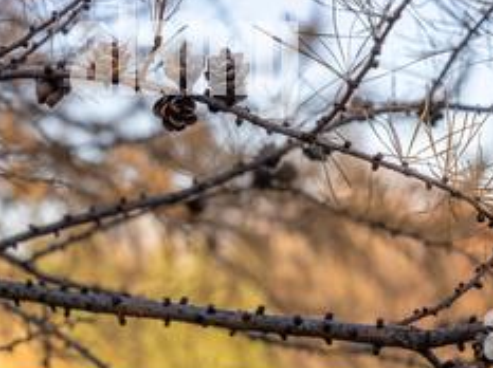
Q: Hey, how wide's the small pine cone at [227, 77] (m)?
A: 0.015 m
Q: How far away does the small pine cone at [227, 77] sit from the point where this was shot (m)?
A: 0.677 m
